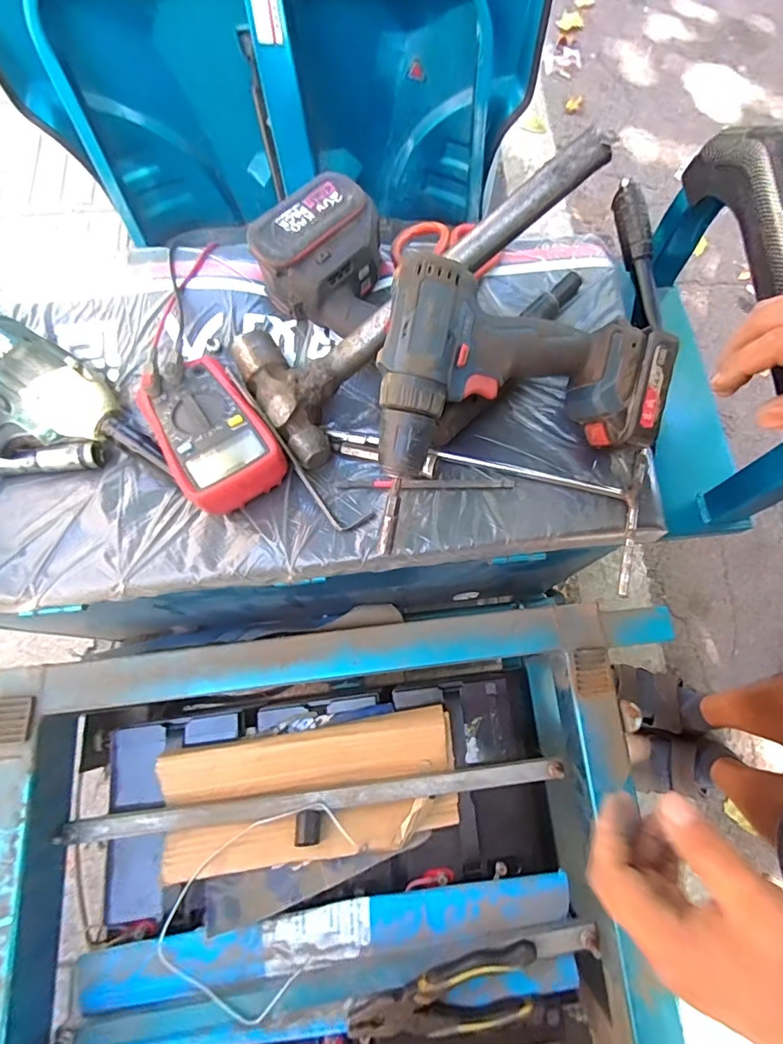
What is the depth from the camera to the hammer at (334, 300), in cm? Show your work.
Edge pixels: (603, 134), (306, 468)
Actual span parallel to the image plane ≈ 35.8 cm
Span in pixels = √((603 - 306)² + (468 - 134)²) = 447 px
Focal length ≈ 500 px
Depth = focal length × actual span / span in pixels = 500 × 35.8 / 447 = 40.0 cm
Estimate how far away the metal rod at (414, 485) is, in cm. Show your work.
Edge pixels: (338, 484), (513, 484)
Actual span parallel to the image plane ≈ 14.8 cm
Span in pixels = 513 - 338 = 175 px
Depth = focal length × actual span / span in pixels = 500 × 14.8 / 175 = 42.3 cm
